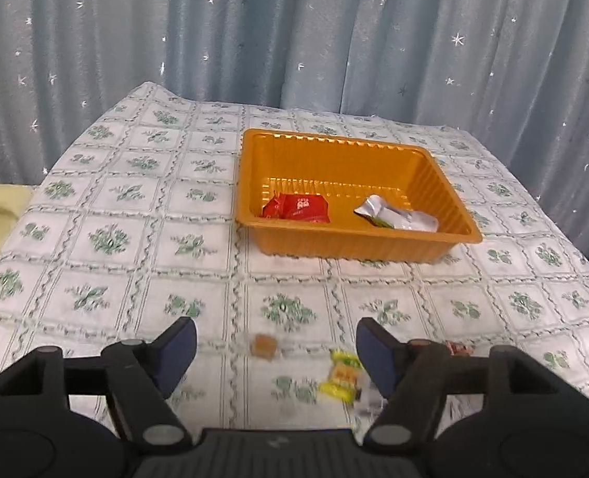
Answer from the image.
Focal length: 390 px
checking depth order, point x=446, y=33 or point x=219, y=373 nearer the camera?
point x=219, y=373
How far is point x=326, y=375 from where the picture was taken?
12.8 inches
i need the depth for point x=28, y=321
11.9 inches
